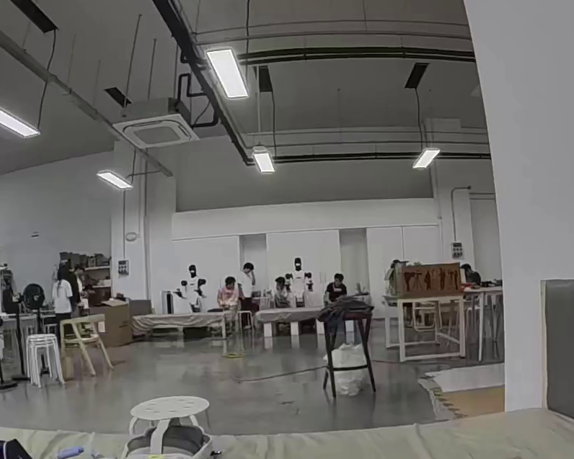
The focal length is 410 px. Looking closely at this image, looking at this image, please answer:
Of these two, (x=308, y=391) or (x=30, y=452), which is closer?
(x=30, y=452)

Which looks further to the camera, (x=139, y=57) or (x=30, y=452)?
(x=139, y=57)

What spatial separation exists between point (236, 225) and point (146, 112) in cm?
291.5

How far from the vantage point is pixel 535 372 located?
115.0cm

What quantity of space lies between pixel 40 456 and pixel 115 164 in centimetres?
830.0

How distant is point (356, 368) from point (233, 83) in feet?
12.00

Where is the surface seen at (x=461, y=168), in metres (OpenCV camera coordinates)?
(3.374, -1.284, 7.521)

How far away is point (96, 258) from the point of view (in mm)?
7658

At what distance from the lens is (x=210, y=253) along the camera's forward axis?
759.6cm

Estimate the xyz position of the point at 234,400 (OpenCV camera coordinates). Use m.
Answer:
(-0.458, 1.387, 3.162)

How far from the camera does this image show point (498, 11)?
133.6 cm

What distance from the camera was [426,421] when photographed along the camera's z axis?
2230 millimetres

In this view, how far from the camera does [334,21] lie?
19.636ft

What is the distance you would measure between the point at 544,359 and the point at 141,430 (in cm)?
133.4

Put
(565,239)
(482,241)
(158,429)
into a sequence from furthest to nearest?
(482,241), (565,239), (158,429)

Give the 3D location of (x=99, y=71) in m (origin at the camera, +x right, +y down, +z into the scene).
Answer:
(-3.437, -2.931, 6.760)

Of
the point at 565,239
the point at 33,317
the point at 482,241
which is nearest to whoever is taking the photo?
the point at 565,239

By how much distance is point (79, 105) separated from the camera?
639.7cm

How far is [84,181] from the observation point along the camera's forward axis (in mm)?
8219

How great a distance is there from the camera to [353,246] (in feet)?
24.18

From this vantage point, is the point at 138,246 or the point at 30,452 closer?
the point at 30,452

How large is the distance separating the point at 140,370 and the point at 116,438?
12.855 feet

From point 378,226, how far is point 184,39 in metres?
4.68
